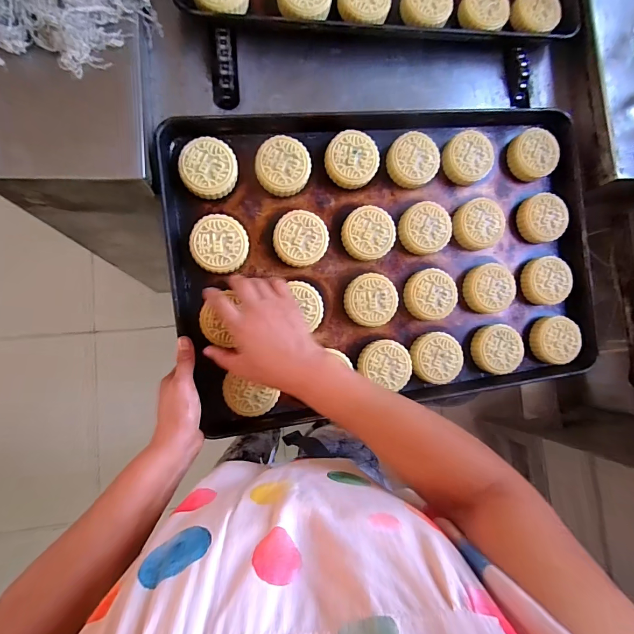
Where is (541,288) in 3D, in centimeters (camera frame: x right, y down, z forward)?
(33.2, -4.2, 54.0)

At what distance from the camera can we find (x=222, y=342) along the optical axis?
45.1 centimetres

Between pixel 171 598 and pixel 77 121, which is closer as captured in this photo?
pixel 171 598

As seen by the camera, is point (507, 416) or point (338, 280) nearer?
point (338, 280)

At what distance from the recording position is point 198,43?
503 millimetres

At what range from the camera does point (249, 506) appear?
0.959ft

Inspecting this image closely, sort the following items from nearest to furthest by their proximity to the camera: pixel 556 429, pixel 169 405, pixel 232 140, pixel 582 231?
pixel 169 405
pixel 232 140
pixel 582 231
pixel 556 429

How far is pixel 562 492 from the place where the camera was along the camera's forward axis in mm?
1017

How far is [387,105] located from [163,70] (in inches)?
12.54

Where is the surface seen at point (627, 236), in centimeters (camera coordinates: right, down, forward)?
(64.6, -16.8, 76.2)

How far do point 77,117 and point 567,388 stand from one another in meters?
1.585

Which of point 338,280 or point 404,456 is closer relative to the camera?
point 404,456

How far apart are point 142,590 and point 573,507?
1152 mm

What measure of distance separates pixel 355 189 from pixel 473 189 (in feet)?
0.603

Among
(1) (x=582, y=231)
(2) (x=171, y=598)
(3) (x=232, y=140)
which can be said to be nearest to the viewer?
(2) (x=171, y=598)

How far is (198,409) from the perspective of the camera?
405mm

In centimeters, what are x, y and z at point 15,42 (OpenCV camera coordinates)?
(-33.0, -30.1, 40.1)

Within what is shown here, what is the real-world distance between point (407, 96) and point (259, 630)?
642 mm

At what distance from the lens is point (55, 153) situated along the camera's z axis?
0.401 metres

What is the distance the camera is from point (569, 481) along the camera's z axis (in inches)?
39.40

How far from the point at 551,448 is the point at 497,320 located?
0.752m

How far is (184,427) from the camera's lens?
0.386 m

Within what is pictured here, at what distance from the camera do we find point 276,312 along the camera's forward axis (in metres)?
0.396
